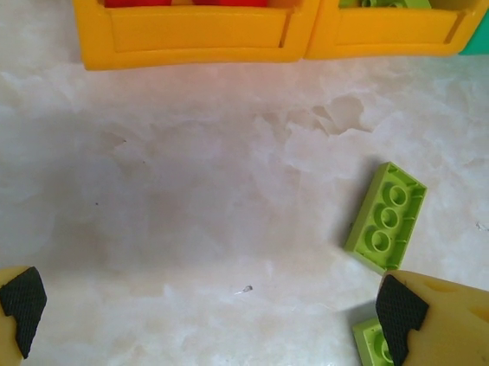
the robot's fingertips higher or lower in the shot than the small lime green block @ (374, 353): Higher
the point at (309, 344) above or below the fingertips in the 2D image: Below
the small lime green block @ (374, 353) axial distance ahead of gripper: 5.2cm
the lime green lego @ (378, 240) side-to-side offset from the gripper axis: 10.3cm to the right
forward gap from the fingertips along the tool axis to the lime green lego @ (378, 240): 9.5cm
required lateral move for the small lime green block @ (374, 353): Right
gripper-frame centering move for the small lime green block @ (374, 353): 9.2cm to the right, then 10.6cm down
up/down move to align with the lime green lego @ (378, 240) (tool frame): 6.1cm down
